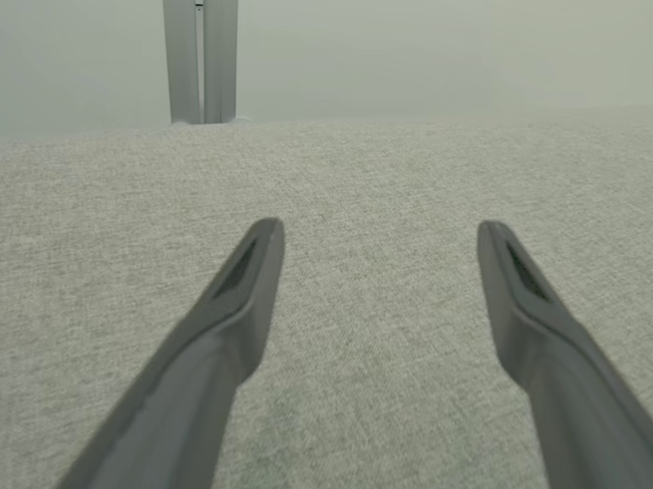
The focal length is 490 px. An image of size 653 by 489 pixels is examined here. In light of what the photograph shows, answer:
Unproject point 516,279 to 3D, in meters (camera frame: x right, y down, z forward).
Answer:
(0.034, 0.006, 0.084)

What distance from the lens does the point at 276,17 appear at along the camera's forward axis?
1.800 ft

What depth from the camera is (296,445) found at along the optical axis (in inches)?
4.79

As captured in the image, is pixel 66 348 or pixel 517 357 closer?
pixel 517 357

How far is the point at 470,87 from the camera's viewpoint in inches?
28.01

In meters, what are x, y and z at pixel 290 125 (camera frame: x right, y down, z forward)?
(-0.022, -0.075, 0.306)

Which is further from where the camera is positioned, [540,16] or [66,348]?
[540,16]

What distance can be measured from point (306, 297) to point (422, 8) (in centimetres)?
56.6

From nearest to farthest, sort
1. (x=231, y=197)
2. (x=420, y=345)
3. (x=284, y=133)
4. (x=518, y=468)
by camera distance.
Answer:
(x=518, y=468)
(x=420, y=345)
(x=231, y=197)
(x=284, y=133)

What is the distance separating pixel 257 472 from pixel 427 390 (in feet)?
0.164

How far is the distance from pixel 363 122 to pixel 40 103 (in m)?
0.372

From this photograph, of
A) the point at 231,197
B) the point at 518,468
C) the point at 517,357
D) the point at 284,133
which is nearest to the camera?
the point at 517,357

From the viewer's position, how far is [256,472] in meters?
0.116

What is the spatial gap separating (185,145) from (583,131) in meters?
0.285

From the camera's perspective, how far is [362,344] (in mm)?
149

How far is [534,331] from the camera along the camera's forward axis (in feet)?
0.248

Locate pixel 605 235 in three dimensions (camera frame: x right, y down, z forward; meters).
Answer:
(0.128, -0.004, 0.213)

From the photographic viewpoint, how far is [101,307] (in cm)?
15.2

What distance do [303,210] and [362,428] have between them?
0.337 feet

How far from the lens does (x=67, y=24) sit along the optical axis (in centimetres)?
47.5

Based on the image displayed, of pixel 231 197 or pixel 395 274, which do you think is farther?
pixel 231 197

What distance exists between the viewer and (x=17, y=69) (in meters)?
0.483

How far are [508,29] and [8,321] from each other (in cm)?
72.6
